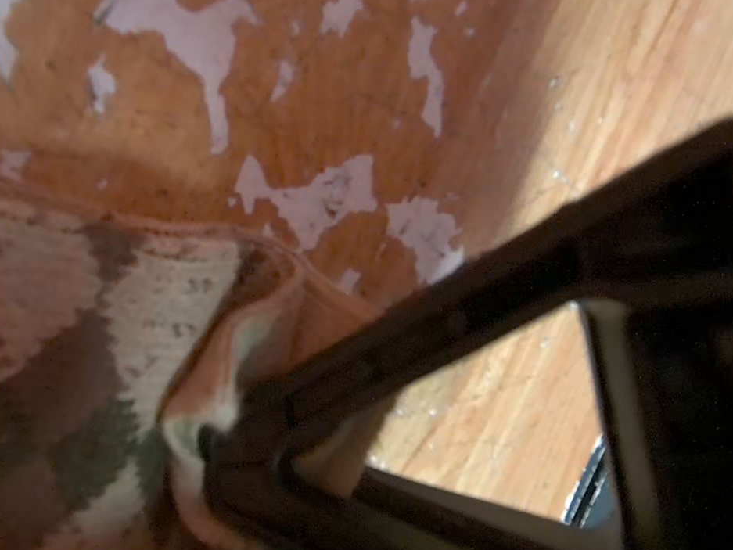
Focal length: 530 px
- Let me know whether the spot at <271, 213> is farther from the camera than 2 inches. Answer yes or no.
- Yes
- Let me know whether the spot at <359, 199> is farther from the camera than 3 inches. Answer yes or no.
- Yes
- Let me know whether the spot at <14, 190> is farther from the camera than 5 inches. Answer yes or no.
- No
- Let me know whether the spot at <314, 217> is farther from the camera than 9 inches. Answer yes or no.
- No
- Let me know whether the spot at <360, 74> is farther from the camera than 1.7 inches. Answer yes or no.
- Yes
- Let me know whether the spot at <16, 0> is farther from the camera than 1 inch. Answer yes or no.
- Yes
